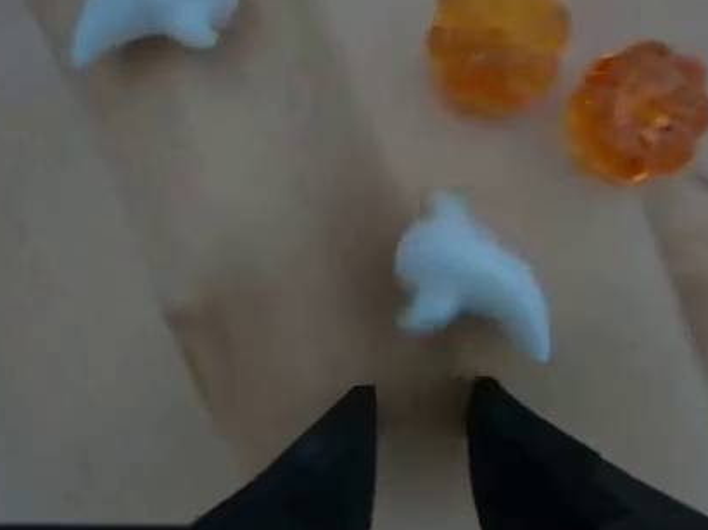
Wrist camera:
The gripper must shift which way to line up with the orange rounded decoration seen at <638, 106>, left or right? Right
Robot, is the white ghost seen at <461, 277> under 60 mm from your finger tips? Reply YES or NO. YES
